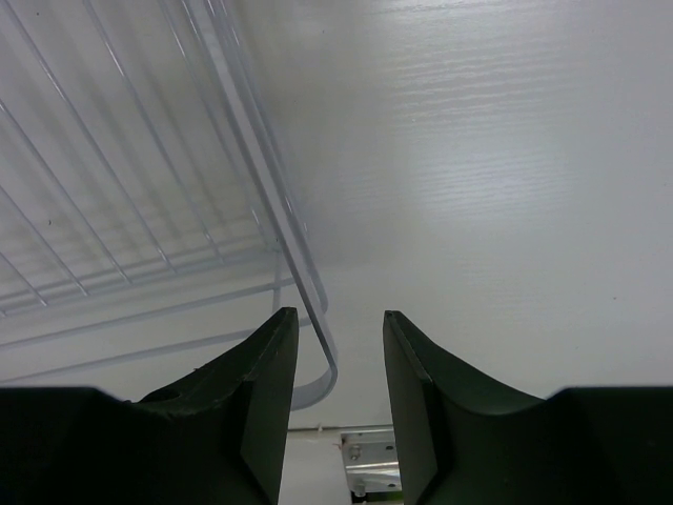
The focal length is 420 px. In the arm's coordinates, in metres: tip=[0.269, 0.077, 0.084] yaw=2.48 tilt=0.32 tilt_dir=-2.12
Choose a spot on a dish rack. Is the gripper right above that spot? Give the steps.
Dish rack: at (118, 204)
Where the gripper would land: (343, 203)
Gap right in the image ≈ -0.131 m
Gap up in the image ≈ -0.001 m
Image right, in the arm's axes = (cos(yaw), sin(yaw)) = (cos(2.48), sin(2.48)) = (-0.789, 0.614)
Image up, in the arm's axes = (-sin(yaw), cos(yaw)) = (-0.614, -0.789)
Move = gap right × image right + gap up × image up = -0.131 × (-0.789, 0.614) + (-0.001) × (-0.614, -0.789) = (0.104, -0.080) m
Goal = tip + move = (0.269, 0.077) + (0.104, -0.080) = (0.373, -0.003) m
Length of the move = √(0.104² + (-0.080)²) = 0.131 m
Lined up (within 0.02 m)? 0.131 ≥ 0.02, so no
